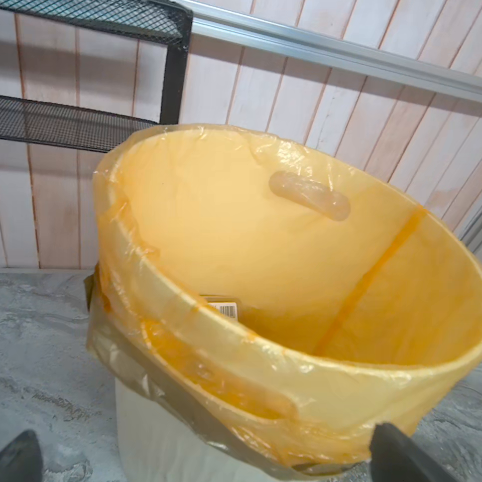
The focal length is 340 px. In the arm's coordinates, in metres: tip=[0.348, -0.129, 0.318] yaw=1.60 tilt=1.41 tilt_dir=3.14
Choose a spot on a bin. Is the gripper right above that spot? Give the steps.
Bin: at (237, 216)
Spot straight below the gripper: below the picture
Gap right in the picture ≈ 0.057 m
Gap up in the picture ≈ 0.281 m
Picture right, in the arm's axes = (cos(yaw), sin(yaw)) = (cos(1.60), sin(1.60)) = (-0.029, 1.000)
Picture up, in the arm's axes = (-sin(yaw), cos(yaw)) = (-1.000, -0.029)
Move = gap right · picture right + gap up · picture up = 0.057 · (-0.029, 1.000) + 0.281 · (-1.000, -0.029) = (-0.283, 0.049) m
Goal = tip + move = (0.348, -0.129) + (-0.283, 0.049) = (0.065, -0.080) m
Length of the move = √((-0.283)² + 0.049²) = 0.287 m
Lined up (within 0.02 m)? 0.287 ≥ 0.02, so no
